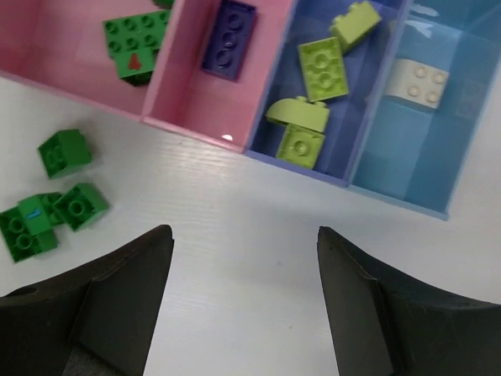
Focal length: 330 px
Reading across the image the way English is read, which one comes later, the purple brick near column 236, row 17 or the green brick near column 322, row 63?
the green brick
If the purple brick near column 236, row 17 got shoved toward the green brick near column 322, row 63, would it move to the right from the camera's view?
yes
